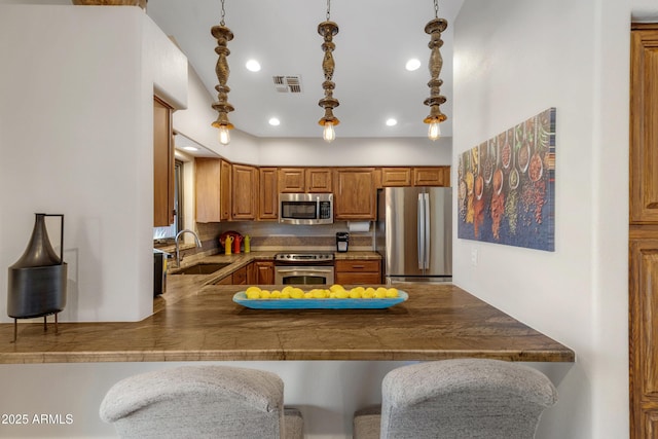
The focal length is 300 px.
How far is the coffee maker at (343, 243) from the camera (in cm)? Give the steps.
Edge pixels: (342, 231), (342, 252)
True size ≈ 30.3 cm
Apparent size = 252 - 231 = 21 px
Depth = focal length · true size / apparent size = 300 · 30.3 / 21 = 432.9 cm
